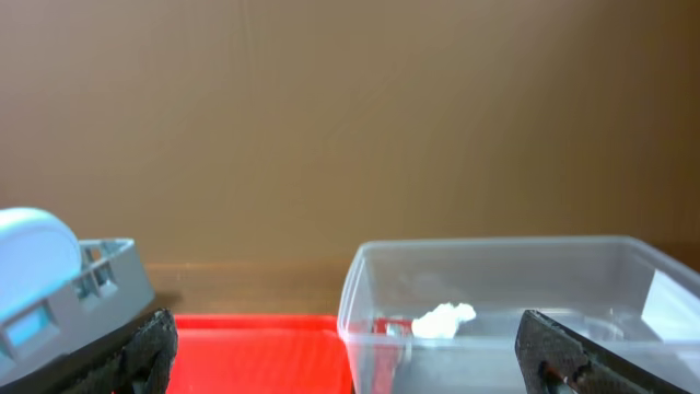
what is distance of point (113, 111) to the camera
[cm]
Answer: Roughly 62.9 cm
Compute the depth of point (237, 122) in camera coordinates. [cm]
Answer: Roughly 61.0 cm
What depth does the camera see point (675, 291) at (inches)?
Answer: Roughly 13.0 in
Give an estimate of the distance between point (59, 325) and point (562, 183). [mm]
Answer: Roughly 736 mm
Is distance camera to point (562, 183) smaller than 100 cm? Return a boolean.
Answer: True
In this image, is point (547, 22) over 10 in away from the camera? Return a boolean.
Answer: True
